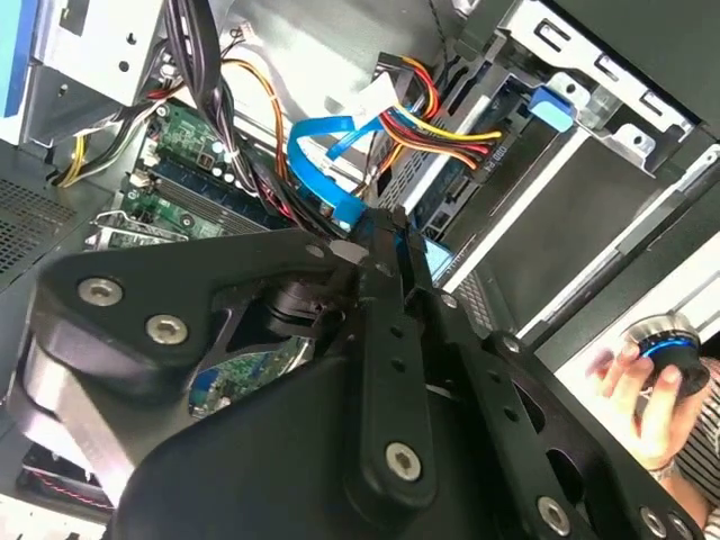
I wonder if pixel [114, 83] is further away from the camera than pixel [217, 110].
=> No.
Let me know the depth of pixel [554, 83]. Report lengths in metres. Roughly is fine.
=> 0.16
Based on this photo, what's the distance between pixel [82, 52] and pixel [588, 434]? Report lengths in metres. Roughly is fine.
=> 0.19
How far back from the lens is pixel [588, 434]? Report lengths in metres. Roughly is fine.
=> 0.09
